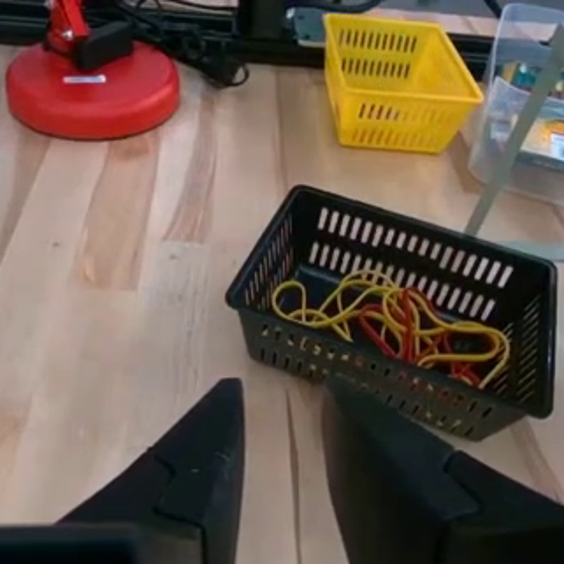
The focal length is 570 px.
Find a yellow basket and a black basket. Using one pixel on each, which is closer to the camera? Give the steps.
Yellow basket: at (404, 94), depth ~ 44.5 cm
Black basket: at (331, 236), depth ~ 35.1 cm
Depths: 35.1 < 44.5
Answer: black basket
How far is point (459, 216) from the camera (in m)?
0.428
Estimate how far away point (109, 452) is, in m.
0.275
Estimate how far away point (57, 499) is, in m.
0.257
